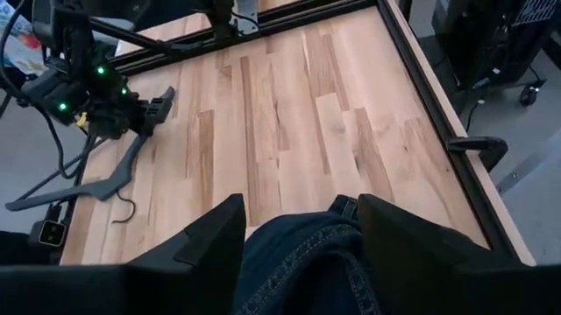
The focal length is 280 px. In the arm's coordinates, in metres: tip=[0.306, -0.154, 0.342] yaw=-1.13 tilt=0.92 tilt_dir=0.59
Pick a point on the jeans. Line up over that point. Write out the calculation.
Jeans: at (302, 255)
Going straight down, the gripper lands at: (322, 261)
Gap right in the image ≈ -0.013 m
Gap up in the image ≈ 0.004 m
Image right, in the arm's axes = (cos(yaw), sin(yaw)) = (cos(-1.13), sin(-1.13)) = (0.427, -0.904)
Image up, in the arm's axes = (-sin(yaw), cos(yaw)) = (0.904, 0.427)
Move = gap right × image right + gap up × image up = -0.013 × (0.427, -0.904) + 0.004 × (0.904, 0.427) = (-0.002, 0.013) m
Target = tip + move = (0.306, -0.154) + (-0.002, 0.013) = (0.304, -0.141) m
Length of the move = √((-0.002)² + 0.013²) = 0.013 m
Already lined up (within 0.02 m)? 0.013 < 0.02, so yes
